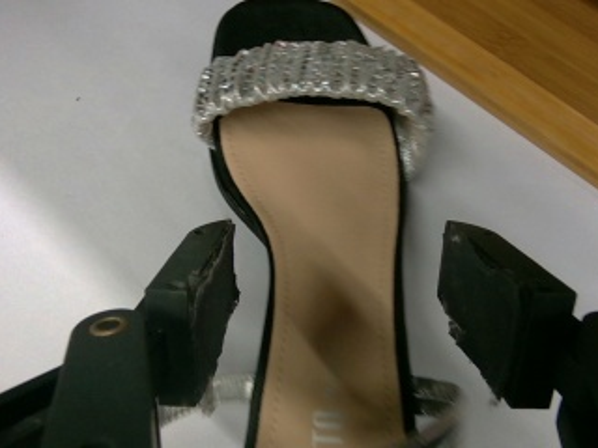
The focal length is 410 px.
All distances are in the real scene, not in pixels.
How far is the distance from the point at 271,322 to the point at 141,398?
0.276 ft

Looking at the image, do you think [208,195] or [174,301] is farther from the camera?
[208,195]

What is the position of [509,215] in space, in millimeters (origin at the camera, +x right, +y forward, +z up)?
(95, 183, 4)

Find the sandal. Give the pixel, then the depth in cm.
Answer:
(331, 271), 15.0 cm

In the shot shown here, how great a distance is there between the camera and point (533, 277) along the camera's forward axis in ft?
0.237

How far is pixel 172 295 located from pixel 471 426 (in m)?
0.148

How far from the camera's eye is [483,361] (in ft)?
0.267

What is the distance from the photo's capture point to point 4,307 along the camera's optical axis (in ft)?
0.590

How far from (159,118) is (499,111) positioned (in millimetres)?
163

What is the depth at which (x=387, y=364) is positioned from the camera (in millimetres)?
129

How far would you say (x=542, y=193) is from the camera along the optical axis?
185 millimetres

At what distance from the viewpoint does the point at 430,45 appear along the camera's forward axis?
19.5 cm

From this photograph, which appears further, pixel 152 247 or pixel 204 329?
pixel 152 247

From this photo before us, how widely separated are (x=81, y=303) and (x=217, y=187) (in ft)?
0.258

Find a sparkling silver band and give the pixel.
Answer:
(313, 84)

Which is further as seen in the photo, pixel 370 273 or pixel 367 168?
pixel 367 168

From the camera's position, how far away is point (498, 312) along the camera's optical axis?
2.99 inches

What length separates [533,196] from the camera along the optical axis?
0.605ft

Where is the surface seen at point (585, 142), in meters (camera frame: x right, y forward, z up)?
(0.129, 0.180, 0.037)
